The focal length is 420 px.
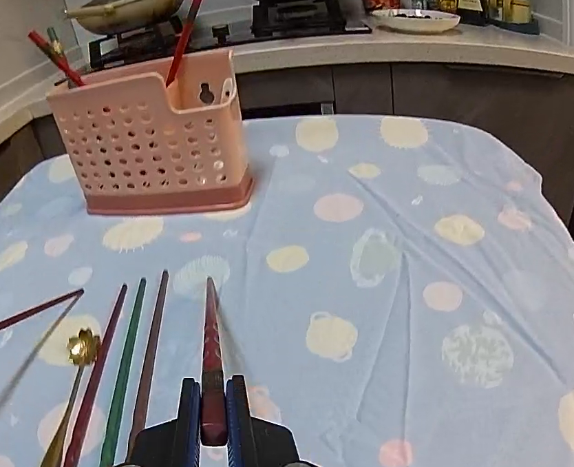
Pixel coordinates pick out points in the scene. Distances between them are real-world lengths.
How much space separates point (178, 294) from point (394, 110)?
0.682 metres

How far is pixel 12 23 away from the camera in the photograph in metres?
0.917

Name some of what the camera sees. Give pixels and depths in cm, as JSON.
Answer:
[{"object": "spoon", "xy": [68, 403], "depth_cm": 23.5}]

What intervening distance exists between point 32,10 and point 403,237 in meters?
1.280

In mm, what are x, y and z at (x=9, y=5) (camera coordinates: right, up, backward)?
(-735, 684, -894)

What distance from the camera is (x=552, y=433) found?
0.634 feet

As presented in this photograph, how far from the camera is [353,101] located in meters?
0.840

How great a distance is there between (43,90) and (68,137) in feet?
2.299

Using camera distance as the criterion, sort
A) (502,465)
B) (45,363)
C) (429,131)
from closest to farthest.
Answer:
(502,465) → (45,363) → (429,131)

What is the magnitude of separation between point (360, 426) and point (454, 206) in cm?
24.4

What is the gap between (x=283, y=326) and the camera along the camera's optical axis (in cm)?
28.2

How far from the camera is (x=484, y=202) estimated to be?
389 millimetres

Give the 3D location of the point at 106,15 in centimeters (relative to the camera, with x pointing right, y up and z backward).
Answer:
(-41.2, 55.1, -88.3)

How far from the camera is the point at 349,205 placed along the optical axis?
39.9cm

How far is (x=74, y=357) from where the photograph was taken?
0.856 feet

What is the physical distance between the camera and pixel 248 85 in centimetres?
82.4

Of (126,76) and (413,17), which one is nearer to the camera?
(126,76)

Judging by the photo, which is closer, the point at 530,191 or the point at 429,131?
the point at 530,191
